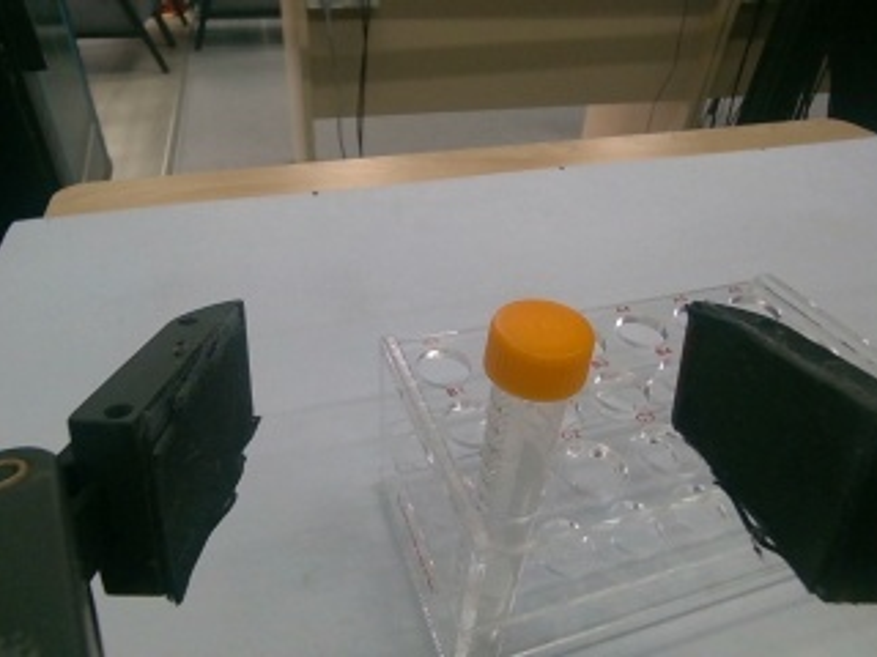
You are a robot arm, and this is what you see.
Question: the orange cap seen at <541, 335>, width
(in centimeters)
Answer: 1.9 cm.

